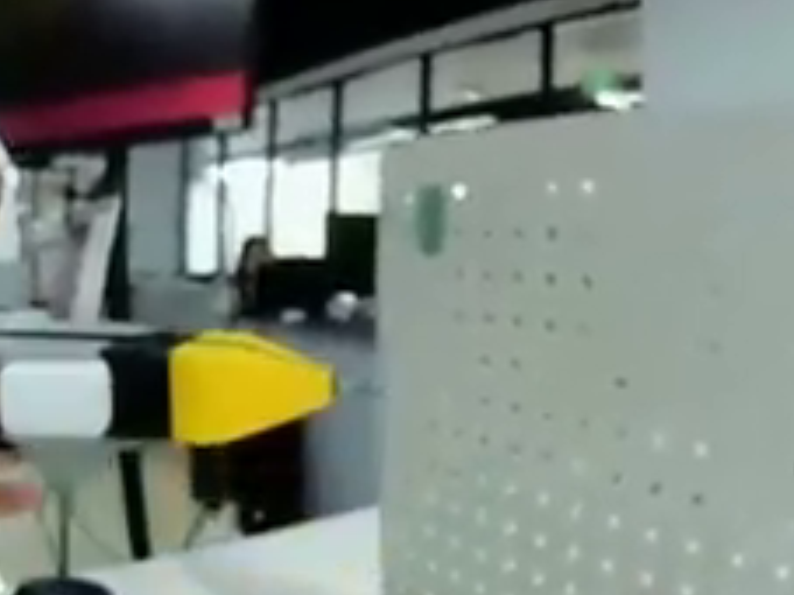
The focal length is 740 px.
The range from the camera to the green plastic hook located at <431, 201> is 0.481 m.
